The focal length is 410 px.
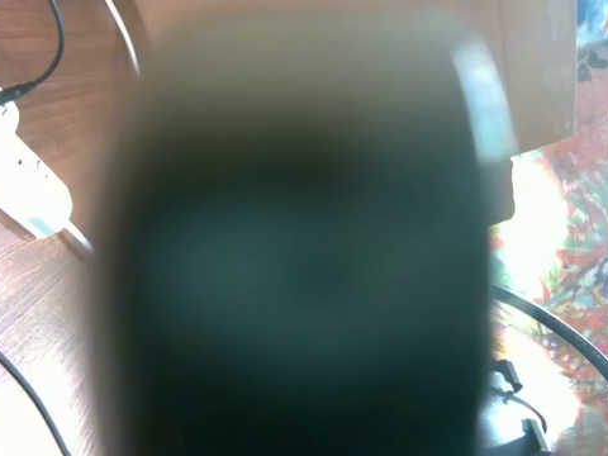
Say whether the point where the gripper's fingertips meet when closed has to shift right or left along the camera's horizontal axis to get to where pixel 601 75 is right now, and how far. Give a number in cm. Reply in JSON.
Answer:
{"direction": "right", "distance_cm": 158.4}

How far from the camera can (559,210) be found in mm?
2463

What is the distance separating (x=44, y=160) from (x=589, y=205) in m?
2.827

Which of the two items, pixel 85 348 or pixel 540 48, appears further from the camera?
pixel 540 48

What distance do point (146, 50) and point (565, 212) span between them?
2577 mm

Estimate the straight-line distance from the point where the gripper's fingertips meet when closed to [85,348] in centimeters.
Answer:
44.4

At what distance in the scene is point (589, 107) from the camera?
2.168 metres

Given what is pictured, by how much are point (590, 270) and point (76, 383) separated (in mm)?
3061

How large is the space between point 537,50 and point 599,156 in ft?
6.543

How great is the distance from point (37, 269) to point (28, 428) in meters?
0.146

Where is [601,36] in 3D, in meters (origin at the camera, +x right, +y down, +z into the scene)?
(1.527, -0.988, 2.006)

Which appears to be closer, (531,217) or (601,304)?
(531,217)

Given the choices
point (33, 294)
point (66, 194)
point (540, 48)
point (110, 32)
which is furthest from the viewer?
point (540, 48)

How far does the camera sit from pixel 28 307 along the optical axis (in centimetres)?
40.1

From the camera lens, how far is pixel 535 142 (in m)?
0.834

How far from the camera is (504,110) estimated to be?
801 millimetres

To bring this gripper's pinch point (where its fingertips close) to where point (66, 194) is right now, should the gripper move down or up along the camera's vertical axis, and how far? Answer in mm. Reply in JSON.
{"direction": "up", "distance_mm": 70}

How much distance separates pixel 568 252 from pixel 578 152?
678 millimetres

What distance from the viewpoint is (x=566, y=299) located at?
273.8cm

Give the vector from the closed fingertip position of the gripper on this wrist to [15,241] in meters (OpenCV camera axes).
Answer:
(-0.278, -0.021, 0.309)

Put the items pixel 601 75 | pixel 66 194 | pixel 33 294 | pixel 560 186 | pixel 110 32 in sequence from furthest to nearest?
1. pixel 560 186
2. pixel 601 75
3. pixel 110 32
4. pixel 66 194
5. pixel 33 294

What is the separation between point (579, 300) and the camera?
2730 millimetres

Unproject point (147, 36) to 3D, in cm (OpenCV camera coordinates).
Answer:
(-28.8, -35.5, 77.4)

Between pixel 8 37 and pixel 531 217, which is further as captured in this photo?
pixel 531 217

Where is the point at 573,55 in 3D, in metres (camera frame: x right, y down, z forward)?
(0.515, -0.332, 0.751)

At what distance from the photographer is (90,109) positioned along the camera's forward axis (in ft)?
1.846

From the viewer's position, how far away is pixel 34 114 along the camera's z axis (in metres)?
0.465
